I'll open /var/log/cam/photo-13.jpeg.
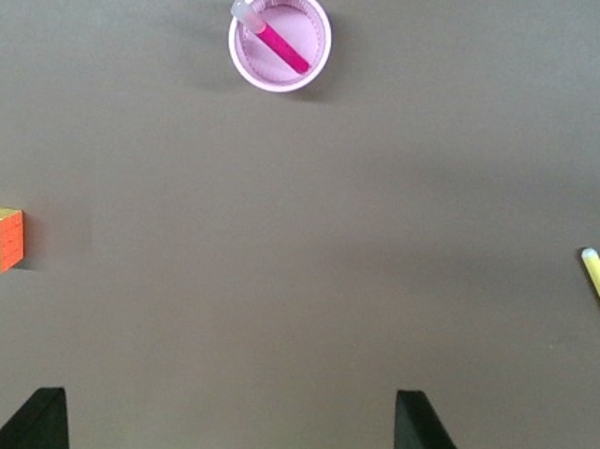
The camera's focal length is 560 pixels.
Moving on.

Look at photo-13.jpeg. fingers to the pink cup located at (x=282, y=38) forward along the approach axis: 36.8 centimetres
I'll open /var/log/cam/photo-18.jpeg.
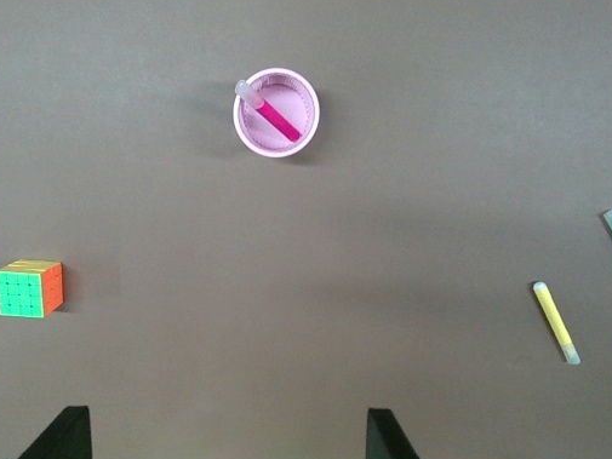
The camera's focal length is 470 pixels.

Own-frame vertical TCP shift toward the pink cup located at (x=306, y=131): up
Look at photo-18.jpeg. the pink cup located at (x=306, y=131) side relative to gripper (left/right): right
